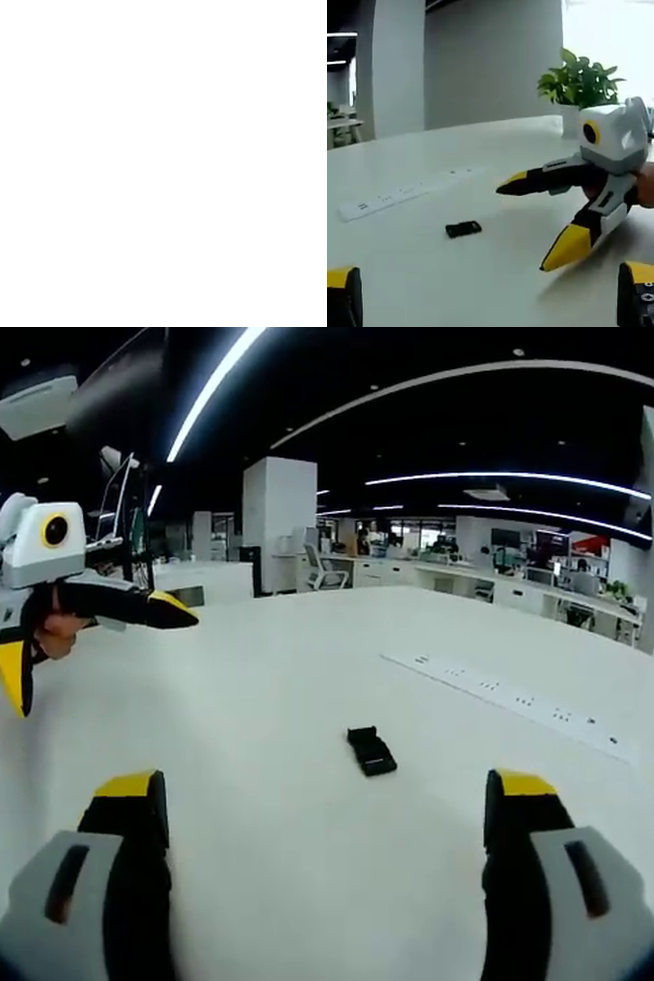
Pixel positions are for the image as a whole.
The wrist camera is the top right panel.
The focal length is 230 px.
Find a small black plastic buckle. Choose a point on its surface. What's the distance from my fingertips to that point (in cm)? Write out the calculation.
Where the fingertips would meet: pixel (479, 250), depth ≈ 12.4 cm
Small black plastic buckle: pixel (463, 229), depth ≈ 26.3 cm
Forward = object depth − fingertip depth = 26.3 − 12.4 = 13.9 cm
Right of the fingertips ≈ -2.2 cm
Down from the fingertips ≈ 3.0 cm
Total distance = √(forward² + right² + down²) = √(13.9² + (-2.2)² + 3.0²) = 14.4 cm
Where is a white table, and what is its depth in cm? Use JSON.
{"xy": [452, 324], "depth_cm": 14.1}
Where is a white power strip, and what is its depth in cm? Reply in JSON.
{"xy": [393, 197], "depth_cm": 35.4}
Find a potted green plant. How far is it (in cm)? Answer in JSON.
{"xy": [578, 80], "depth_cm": 82.9}
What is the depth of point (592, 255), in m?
0.21
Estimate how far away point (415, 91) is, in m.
2.53
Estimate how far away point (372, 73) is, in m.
2.11
